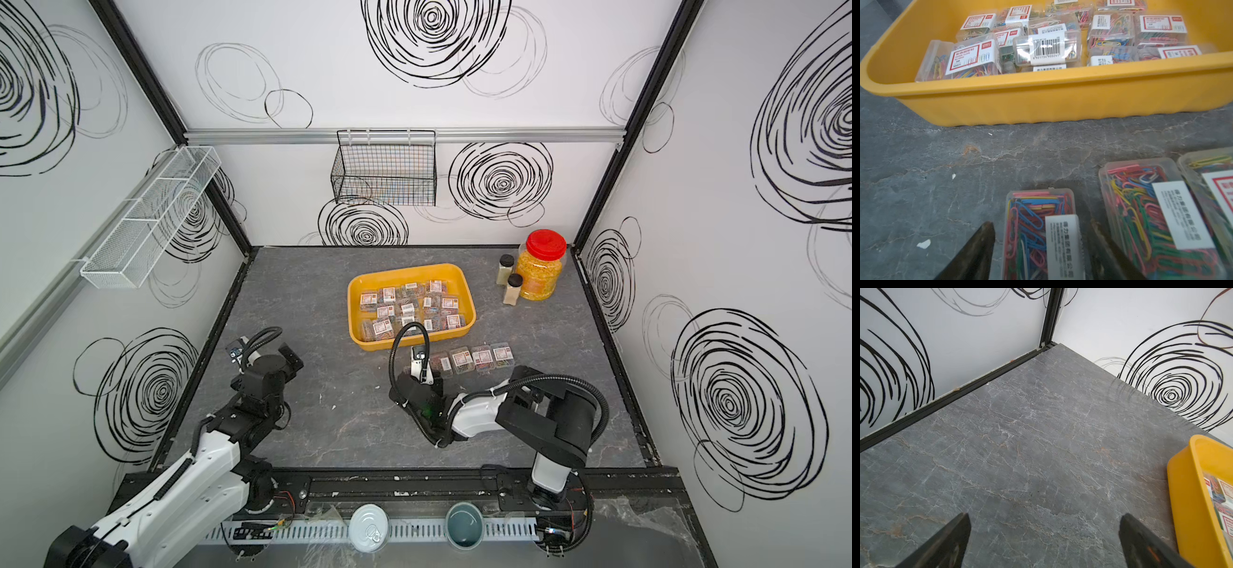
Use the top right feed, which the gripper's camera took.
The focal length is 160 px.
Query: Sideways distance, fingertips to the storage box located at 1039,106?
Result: 0.2 cm left.
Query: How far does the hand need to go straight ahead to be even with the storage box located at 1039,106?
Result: 6.7 cm.
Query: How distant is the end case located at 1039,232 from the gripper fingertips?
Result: 0.7 cm.
